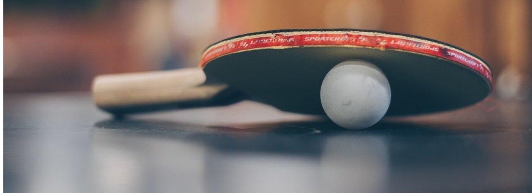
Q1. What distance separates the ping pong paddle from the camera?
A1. 44.1 centimetres

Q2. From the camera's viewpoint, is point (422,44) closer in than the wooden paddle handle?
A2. yes

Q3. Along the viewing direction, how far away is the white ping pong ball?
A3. 40.6 centimetres

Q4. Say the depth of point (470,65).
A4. 40.8 centimetres

